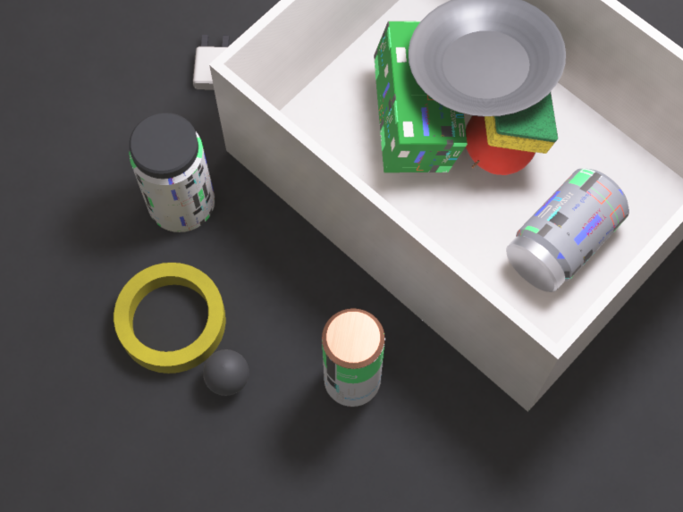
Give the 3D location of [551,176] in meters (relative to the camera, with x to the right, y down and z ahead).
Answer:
(0.212, -0.080, 1.207)

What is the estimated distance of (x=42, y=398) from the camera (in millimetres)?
1126

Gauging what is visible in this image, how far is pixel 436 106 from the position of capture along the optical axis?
113.4cm

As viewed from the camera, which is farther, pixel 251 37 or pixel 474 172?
pixel 474 172

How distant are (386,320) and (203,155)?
0.776 feet

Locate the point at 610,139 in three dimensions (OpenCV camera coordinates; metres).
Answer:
(0.275, -0.119, 1.222)

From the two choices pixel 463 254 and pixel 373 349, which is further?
pixel 463 254

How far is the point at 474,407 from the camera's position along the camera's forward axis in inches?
44.16

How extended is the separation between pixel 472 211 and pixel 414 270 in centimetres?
15.7

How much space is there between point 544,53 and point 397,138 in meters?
0.161

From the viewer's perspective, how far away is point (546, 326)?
45.18 inches

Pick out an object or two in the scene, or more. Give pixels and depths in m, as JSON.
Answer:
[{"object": "jar", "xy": [172, 172], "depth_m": 1.065}, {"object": "box", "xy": [412, 112], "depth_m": 1.129}]

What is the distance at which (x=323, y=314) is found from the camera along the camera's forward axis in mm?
1156

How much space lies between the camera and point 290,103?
4.063ft

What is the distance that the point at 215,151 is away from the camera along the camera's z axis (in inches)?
48.08

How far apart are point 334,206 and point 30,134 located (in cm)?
34.9

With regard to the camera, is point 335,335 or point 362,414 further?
point 362,414

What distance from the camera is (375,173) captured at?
1.208 m
